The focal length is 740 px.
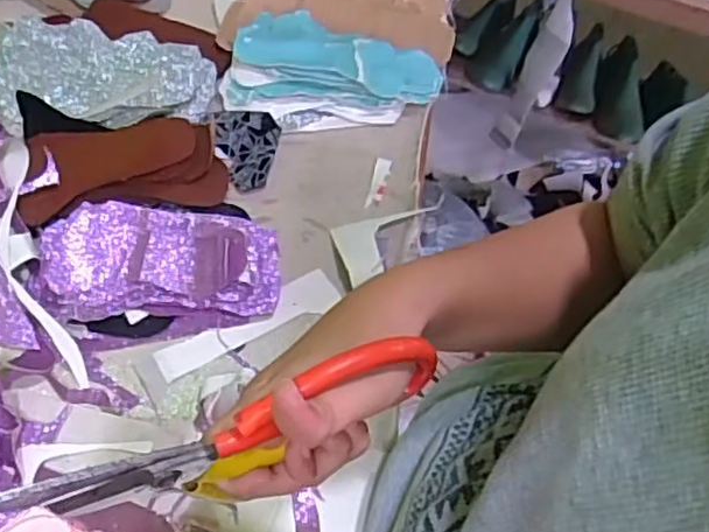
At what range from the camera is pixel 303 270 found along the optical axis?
0.653 m

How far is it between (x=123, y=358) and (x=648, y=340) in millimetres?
425

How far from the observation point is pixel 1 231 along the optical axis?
22.78 inches

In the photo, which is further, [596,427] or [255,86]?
[255,86]

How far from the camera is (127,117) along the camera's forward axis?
0.695 m

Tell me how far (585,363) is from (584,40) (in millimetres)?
1306

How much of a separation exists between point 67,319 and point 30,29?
1.024ft

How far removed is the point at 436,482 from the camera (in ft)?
1.474

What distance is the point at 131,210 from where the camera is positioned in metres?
0.635

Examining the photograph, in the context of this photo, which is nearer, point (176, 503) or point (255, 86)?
point (176, 503)

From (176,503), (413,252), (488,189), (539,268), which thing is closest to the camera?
(539,268)

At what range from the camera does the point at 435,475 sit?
45.9 cm

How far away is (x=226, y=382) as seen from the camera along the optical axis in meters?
0.566

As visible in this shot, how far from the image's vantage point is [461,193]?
162.1 cm

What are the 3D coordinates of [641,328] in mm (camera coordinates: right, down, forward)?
(102, 24, 293)

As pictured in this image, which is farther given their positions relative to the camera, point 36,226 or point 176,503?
point 36,226

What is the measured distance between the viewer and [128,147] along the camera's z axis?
661 millimetres

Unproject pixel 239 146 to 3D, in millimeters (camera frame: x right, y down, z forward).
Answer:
(-112, -114, 706)

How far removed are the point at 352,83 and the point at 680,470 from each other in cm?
53.6

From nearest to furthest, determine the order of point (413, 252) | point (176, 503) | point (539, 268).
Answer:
point (539, 268)
point (176, 503)
point (413, 252)

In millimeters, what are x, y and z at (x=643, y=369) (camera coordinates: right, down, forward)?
(99, 37, 282)

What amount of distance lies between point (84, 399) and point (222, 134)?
295mm

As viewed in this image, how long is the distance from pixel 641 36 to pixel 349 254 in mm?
1084
